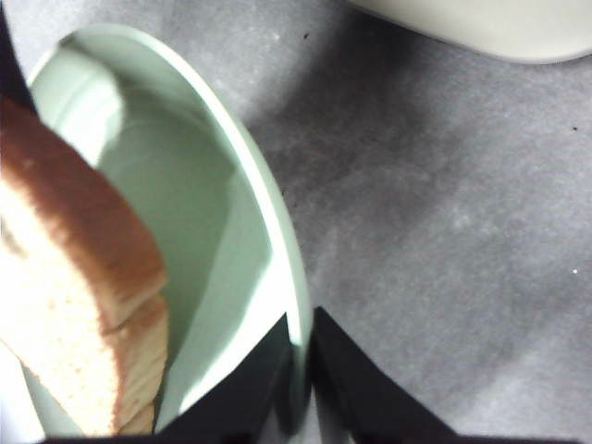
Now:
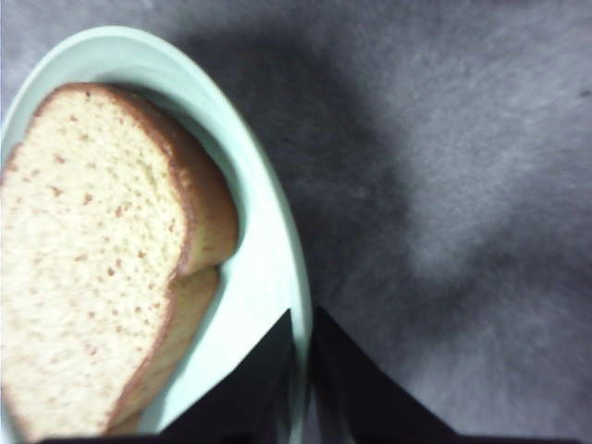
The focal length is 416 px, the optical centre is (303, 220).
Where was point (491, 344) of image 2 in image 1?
[503, 276]
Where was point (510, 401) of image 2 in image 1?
[512, 312]
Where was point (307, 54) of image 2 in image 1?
[397, 85]
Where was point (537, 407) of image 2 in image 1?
[530, 316]
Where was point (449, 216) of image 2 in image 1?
[483, 196]
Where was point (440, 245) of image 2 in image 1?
[476, 213]
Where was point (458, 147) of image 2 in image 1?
[494, 153]
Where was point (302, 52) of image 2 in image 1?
[393, 83]
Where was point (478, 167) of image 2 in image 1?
[505, 167]
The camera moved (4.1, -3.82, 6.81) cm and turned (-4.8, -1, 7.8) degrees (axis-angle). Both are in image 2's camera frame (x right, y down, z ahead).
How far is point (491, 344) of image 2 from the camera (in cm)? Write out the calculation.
Match in image 1: (503, 276)
Lens distortion: small
Corrected for the turn = (503, 276) rotated by (4.8, 1, -7.8) degrees = (514, 213)
Disparity in y = 213 - 344 = -131 px
Pixels from centre = 213 - 220 = -7 px
Depth = (focal length * move down - pixels from centre * move ahead) / disparity = (416 * (-3.82) - (-7) * 6.81) / (-131) = (-1589.12 - (-47.67)) / (-131) = -1541.45 / (-131) = 11.8 cm
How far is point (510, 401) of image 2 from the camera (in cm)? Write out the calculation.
Match in image 1: (512, 312)
Lens distortion: small
Corrected for the turn = (512, 312) rotated by (4.8, 1, -7.8) degrees = (527, 247)
Disparity in y = 247 - 401 = -154 px
Pixels from centre = 247 - 220 = 27 px
Depth = (focal length * move down - pixels from centre * move ahead) / disparity = (416 * (-3.82) - 27 * 6.81) / (-154) = (-1589.12 - 183.87) / (-154) = -1772.99 / (-154) = 11.5 cm
